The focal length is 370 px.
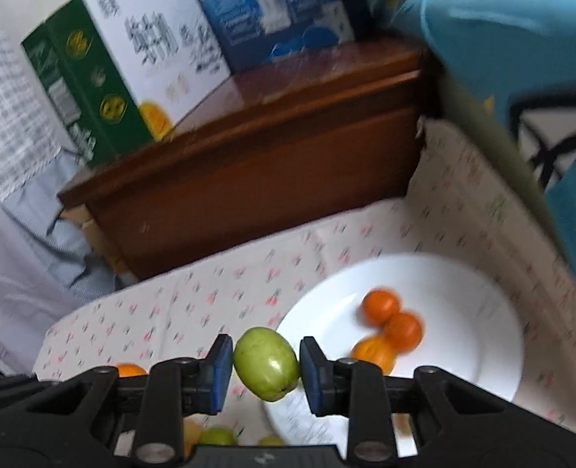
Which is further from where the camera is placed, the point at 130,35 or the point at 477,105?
the point at 130,35

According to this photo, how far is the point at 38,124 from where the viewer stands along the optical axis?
2.070 ft

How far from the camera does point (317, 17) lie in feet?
1.609

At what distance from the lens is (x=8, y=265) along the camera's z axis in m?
0.563

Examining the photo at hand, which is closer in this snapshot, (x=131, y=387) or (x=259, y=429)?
(x=131, y=387)

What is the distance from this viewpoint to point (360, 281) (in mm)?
341

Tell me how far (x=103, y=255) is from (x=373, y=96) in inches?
22.60

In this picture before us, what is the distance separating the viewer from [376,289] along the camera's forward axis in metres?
0.299

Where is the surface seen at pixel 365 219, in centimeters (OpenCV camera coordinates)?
(8.9, -1.7, 42.0)

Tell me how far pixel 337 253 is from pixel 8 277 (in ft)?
2.050

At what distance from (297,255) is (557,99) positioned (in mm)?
314

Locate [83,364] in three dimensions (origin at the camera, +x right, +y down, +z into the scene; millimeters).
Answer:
(-258, 162, 396)

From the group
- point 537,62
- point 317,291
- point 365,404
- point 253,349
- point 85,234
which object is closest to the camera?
point 365,404

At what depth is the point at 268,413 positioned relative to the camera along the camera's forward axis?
273 mm

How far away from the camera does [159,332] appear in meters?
0.396

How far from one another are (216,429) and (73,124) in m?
0.373

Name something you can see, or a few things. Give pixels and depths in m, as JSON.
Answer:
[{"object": "green fruit", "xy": [268, 363], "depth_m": 0.132}]

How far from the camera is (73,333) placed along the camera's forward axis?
0.450 metres
